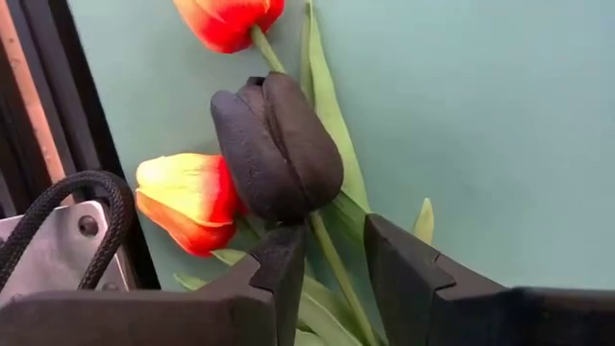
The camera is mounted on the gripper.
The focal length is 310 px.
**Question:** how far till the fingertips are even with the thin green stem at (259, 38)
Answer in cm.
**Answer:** Roughly 1.3 centimetres ahead of the tips.

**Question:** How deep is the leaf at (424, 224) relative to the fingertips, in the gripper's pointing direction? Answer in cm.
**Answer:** About 0.7 centimetres along the axis.

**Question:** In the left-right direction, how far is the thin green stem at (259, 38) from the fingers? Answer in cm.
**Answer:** That's 2.6 centimetres left.

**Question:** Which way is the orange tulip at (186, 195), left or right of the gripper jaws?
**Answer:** Left, I think.

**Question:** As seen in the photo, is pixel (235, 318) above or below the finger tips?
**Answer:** In the photo, pixel (235, 318) is below the finger tips.

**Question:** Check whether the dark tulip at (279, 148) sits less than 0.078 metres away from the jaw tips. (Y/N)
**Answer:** Y

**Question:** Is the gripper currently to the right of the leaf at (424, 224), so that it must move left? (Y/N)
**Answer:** N

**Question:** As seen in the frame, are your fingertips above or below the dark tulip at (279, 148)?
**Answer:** The fingertips appear below the dark tulip at (279, 148) in the frame.

